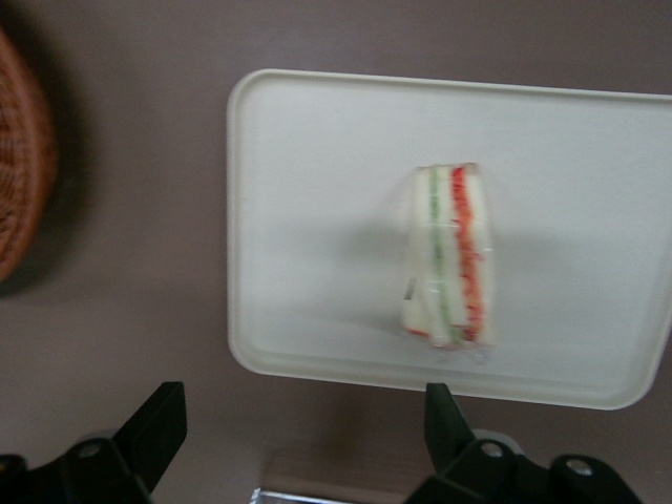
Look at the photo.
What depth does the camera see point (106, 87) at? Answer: About 0.331 metres from the camera.
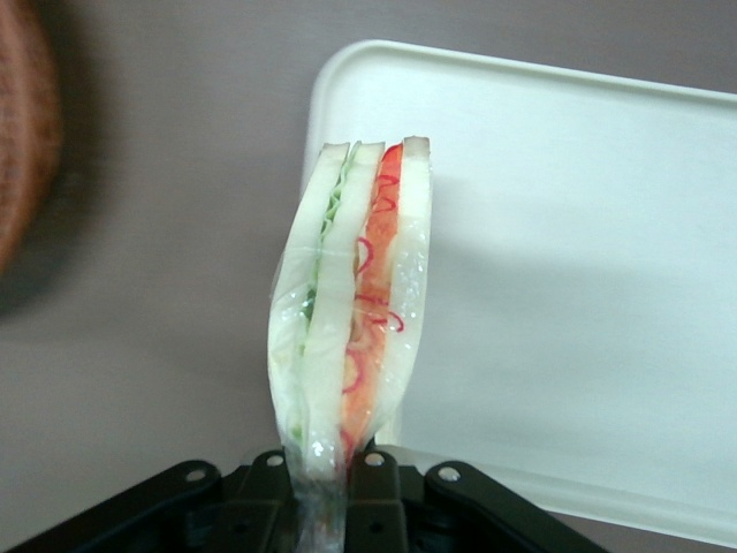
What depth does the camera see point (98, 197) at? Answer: About 0.284 metres from the camera.
